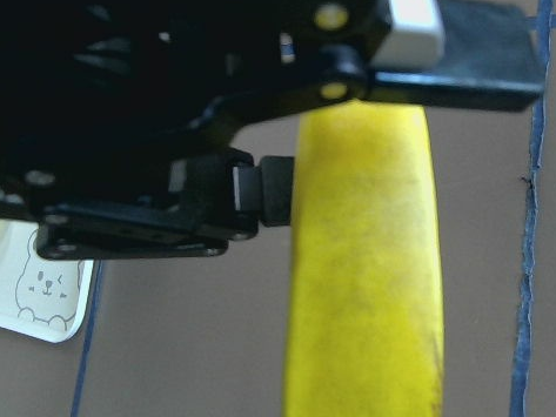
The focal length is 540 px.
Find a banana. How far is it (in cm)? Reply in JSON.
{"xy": [364, 290], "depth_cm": 12.3}
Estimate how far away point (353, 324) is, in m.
0.121
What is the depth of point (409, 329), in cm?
12.0
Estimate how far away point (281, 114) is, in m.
0.102
